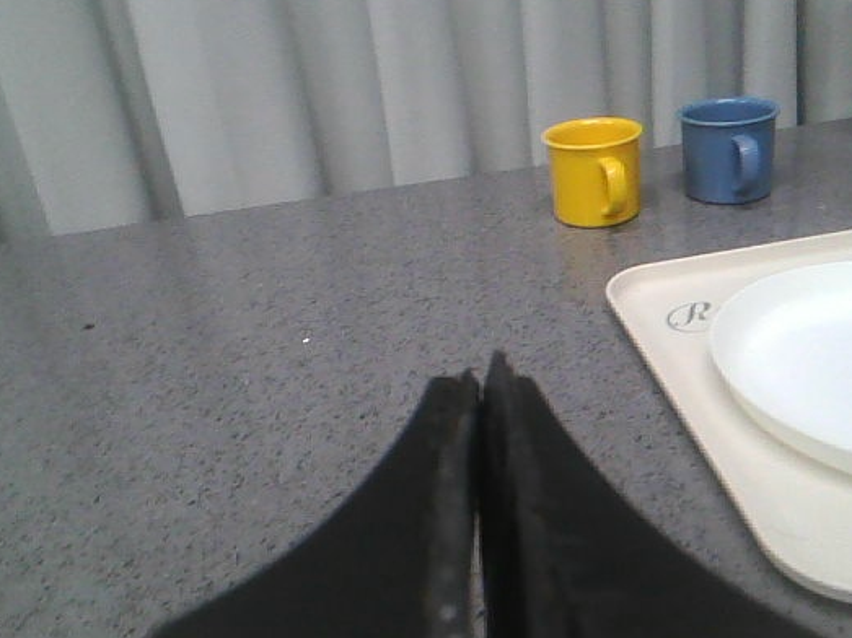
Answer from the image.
the blue mug at (729, 132) grasp width: 2.6 inches.
